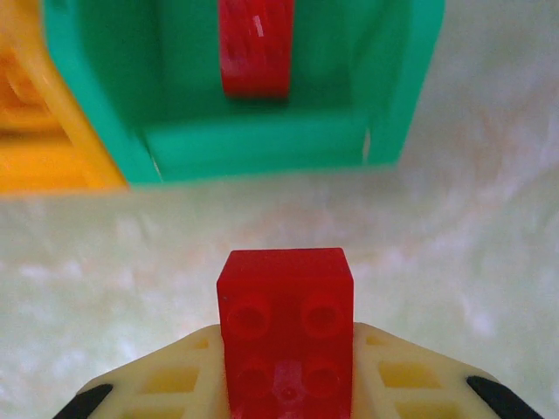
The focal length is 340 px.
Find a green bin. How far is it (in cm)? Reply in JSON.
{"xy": [262, 144], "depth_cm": 14.2}
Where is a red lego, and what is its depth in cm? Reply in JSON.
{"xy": [286, 323], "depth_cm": 7.2}
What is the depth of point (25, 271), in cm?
18.7
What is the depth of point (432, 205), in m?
0.18
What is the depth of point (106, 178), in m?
0.15
